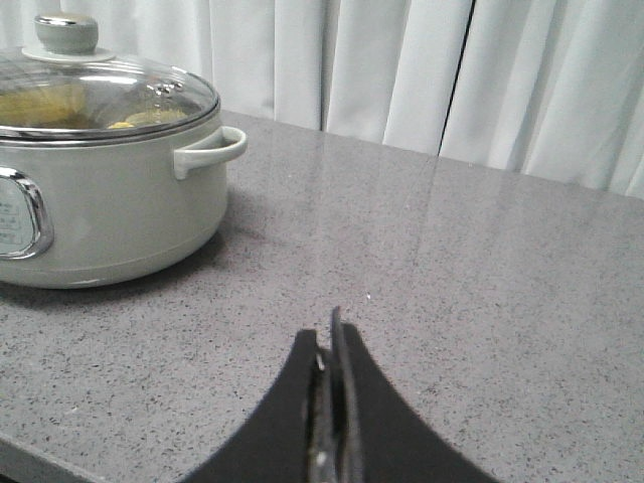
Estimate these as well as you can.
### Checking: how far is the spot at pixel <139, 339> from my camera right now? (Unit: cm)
37.3 cm

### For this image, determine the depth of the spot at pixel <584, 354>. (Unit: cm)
40.7 cm

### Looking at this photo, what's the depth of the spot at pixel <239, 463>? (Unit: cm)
6.5 cm

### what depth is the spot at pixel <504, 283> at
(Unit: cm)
48.7 cm

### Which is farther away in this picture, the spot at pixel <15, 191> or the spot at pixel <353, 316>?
the spot at pixel <353, 316>

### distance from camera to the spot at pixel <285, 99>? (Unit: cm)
83.2 cm

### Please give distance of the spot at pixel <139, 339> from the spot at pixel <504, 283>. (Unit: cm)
33.7 cm

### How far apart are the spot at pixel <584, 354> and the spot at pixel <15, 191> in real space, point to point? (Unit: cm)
44.5 cm

